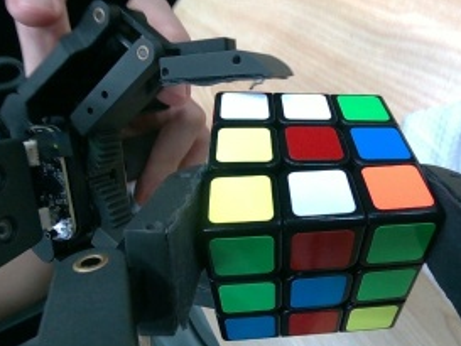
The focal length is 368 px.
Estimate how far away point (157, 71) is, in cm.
13.9
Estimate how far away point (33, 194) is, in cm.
13.6
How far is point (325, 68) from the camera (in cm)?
27.5
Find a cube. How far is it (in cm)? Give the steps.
Position in the image: (318, 227)
Edges: (201, 215), (440, 220)
Apparent size = √((440 - 201)² + (220 - 215)²) = 239 px
Real size ≈ 5.4 cm
Depth = focal length × real size / apparent size = 368 × 5.4 / 239 = 8.3 cm
